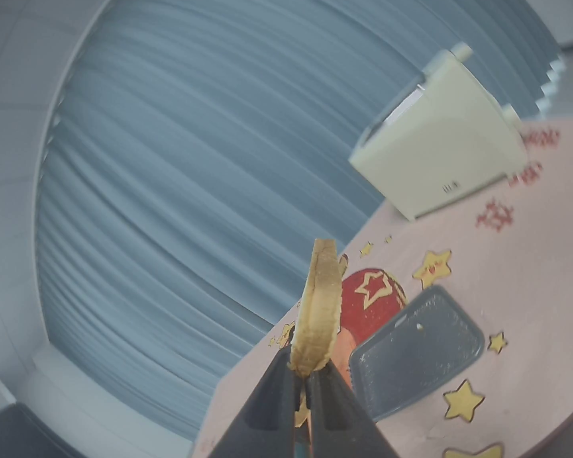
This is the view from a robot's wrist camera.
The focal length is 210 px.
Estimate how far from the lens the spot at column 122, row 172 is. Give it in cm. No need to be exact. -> 103cm.
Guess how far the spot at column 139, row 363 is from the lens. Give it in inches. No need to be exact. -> 60in.
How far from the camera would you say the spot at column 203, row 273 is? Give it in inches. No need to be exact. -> 45in.
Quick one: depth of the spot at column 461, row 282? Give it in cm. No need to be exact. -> 18cm.
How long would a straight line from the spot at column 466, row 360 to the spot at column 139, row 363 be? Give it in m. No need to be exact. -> 2.42m.
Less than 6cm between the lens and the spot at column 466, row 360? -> No.
